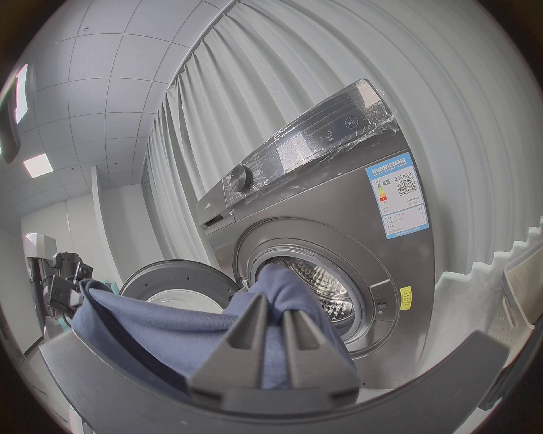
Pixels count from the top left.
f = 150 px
- the spot at [161, 266] z distance from camera (m): 0.347
- farther from lens, the spot at [278, 240] or the spot at [249, 108]: spot at [249, 108]
- excess range of the spot at [152, 241] relative to the spot at [404, 199] (m): 2.918
- the spot at [304, 104] distance from lens (m): 0.684
